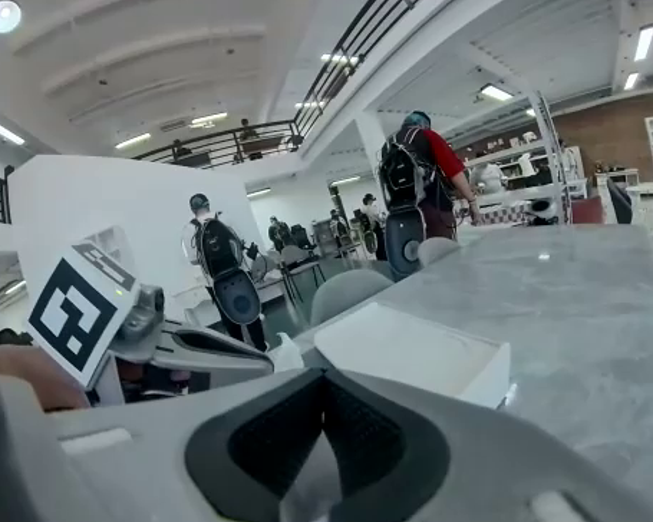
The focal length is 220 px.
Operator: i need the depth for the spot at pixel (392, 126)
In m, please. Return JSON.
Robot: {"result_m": 3.854}
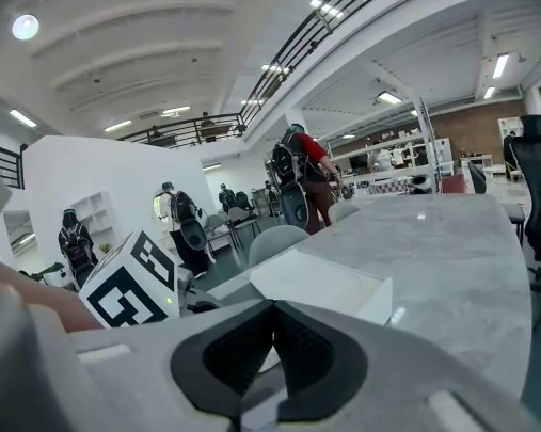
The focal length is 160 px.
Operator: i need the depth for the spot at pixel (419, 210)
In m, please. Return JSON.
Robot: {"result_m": 0.539}
